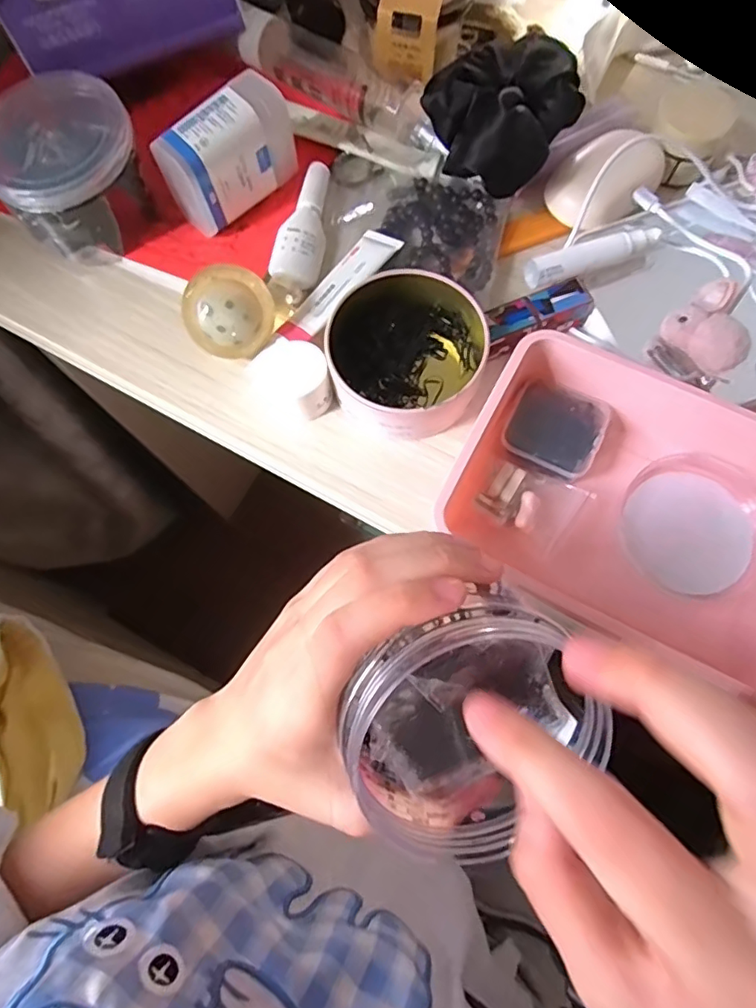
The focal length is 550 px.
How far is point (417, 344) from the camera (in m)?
0.324
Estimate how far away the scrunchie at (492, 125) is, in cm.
35.6
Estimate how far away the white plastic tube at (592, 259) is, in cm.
34.8
